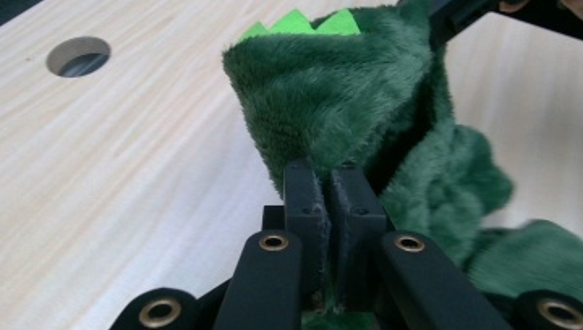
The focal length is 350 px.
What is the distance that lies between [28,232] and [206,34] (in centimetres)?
20.3

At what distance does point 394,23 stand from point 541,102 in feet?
0.781

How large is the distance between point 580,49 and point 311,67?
0.353 m

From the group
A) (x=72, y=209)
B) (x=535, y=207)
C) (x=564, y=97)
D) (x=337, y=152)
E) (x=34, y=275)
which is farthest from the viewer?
(x=564, y=97)

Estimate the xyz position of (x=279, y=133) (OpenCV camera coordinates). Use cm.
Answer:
(-0.4, -1.0, 11.4)

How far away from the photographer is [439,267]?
0.206 feet

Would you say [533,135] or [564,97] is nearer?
[533,135]

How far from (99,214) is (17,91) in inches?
5.27

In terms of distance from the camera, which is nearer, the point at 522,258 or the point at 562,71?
the point at 522,258

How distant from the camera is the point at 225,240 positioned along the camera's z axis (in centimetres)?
20.7

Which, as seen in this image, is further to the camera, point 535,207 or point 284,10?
point 284,10

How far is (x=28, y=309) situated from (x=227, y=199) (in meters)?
0.119

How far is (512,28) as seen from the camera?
340 millimetres

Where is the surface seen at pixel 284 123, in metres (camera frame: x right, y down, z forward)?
(-0.002, -0.013, 0.110)

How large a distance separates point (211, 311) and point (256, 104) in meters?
0.072

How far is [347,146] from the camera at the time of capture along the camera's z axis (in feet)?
0.335

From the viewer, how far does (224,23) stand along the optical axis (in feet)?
1.039

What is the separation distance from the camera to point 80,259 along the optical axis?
0.196m

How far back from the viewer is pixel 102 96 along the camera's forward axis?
26.2 cm

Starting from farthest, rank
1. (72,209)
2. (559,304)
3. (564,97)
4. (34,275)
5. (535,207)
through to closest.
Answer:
(564,97), (535,207), (72,209), (34,275), (559,304)

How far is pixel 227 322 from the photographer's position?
5.1cm

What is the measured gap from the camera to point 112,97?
262 millimetres

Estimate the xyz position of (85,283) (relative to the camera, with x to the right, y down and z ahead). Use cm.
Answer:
(-11.3, 6.5, 18.9)
